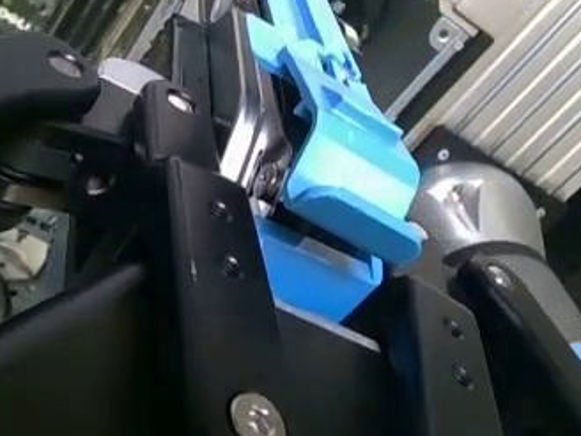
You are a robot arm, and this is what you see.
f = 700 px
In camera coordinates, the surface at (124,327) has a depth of 7.9 centimeters.
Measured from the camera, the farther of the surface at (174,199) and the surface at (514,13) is the surface at (514,13).
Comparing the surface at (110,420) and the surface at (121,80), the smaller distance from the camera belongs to the surface at (110,420).
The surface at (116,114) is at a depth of 11.0 centimeters.
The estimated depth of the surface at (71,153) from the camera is 10.6 centimeters.
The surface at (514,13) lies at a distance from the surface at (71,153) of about 28.1 centimeters.
